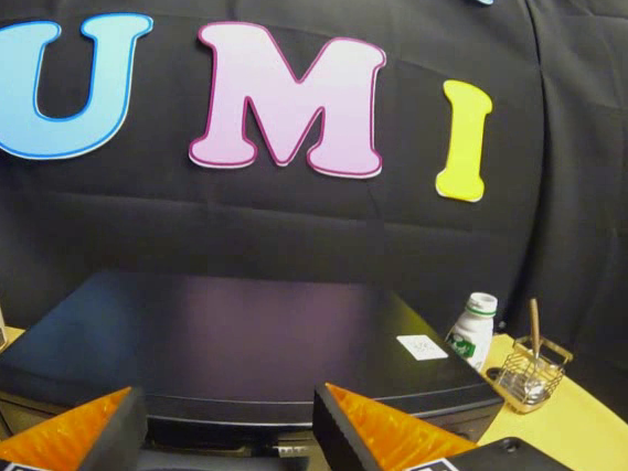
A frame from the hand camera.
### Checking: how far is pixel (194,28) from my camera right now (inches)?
20.6 inches

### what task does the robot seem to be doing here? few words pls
Approaching the black appliance-like box

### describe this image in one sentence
Two orange-padded gripper fingers point at a glossy black box on a yellow surface, with a white bottle and a small wire basket to its right and large colorful letters on a black cloth behind.

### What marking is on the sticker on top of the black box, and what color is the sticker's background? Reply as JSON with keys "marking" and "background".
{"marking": "faint QR-like square", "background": "white"}

